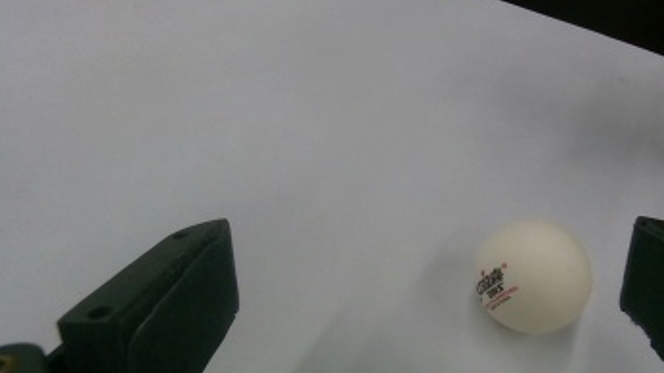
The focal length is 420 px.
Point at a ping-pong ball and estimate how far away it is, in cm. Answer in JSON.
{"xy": [534, 270], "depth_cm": 13.3}
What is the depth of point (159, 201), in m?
0.175
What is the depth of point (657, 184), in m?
0.240
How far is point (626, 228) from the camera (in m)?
0.210
